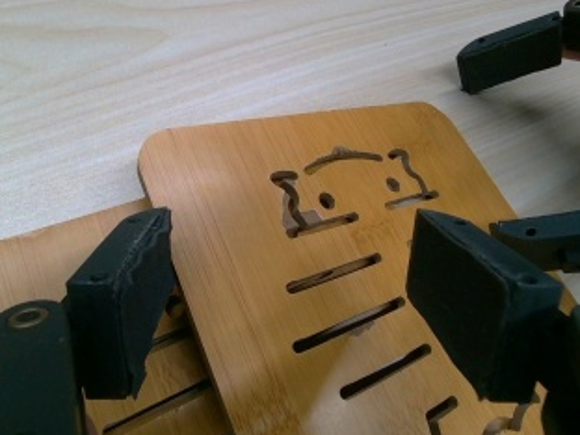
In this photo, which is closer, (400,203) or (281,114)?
(400,203)

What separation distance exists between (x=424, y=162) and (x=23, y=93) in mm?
150

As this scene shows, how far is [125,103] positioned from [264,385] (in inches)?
4.40

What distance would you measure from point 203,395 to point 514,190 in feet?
0.524

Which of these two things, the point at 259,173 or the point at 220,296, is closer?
the point at 220,296

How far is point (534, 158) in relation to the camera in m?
0.199

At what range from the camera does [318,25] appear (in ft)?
0.640

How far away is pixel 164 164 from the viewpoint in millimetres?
103

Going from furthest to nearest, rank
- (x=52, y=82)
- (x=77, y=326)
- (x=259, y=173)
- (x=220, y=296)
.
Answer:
1. (x=52, y=82)
2. (x=259, y=173)
3. (x=220, y=296)
4. (x=77, y=326)

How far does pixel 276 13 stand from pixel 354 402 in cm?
17.0

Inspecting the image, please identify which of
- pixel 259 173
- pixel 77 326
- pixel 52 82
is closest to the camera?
pixel 77 326

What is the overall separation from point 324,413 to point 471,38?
219mm

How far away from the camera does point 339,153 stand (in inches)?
5.67

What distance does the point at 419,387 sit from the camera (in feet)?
0.331

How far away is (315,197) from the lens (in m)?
0.122

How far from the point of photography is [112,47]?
0.153m

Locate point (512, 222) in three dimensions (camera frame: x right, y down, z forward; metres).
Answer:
(0.073, 0.002, 0.139)

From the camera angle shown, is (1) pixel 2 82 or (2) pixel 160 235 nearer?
(2) pixel 160 235

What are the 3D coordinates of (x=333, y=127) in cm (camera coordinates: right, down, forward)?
(1.5, -3.3, 14.7)

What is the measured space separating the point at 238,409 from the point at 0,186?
0.328 feet

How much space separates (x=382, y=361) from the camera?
10.0 cm

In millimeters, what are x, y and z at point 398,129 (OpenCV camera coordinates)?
(43, -35, 163)

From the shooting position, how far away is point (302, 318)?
9.8 cm
